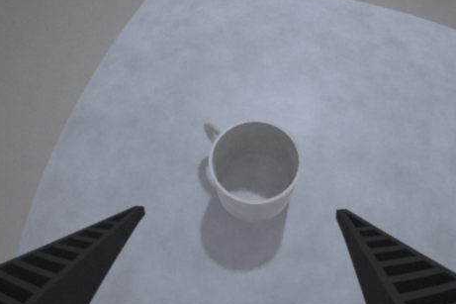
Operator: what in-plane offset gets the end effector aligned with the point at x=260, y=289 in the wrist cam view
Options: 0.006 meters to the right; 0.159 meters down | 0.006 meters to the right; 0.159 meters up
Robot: 0.006 meters to the right; 0.159 meters down
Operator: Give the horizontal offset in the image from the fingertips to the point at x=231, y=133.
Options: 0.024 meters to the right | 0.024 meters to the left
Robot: 0.024 meters to the left
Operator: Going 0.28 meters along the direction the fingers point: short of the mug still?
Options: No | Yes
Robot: No
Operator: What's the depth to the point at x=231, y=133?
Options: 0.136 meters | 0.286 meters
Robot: 0.286 meters
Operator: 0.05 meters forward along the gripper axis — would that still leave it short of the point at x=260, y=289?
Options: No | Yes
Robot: Yes
